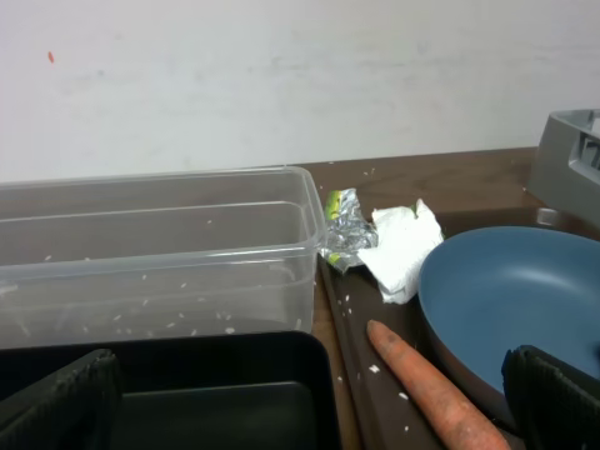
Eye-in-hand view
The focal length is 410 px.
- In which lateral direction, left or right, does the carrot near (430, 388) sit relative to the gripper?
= right
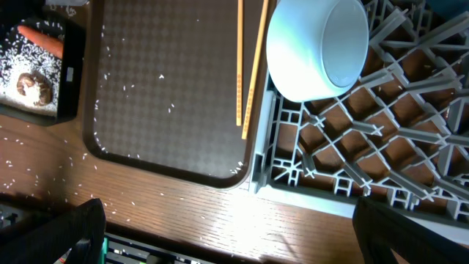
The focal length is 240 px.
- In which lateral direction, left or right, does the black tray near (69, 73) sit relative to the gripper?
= left
